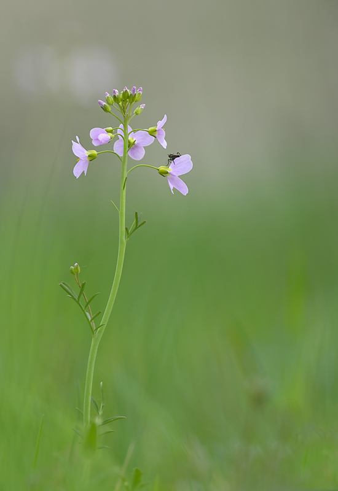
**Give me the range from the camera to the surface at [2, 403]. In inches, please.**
About 10.2 inches.

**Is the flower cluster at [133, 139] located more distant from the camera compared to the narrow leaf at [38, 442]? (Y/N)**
Y.

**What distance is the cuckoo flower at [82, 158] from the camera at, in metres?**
About 0.256 metres.

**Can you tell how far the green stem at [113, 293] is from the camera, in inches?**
About 8.9 inches.

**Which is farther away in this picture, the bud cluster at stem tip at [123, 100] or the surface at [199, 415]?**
The surface at [199, 415].

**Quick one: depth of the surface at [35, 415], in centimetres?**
About 26.1 centimetres.

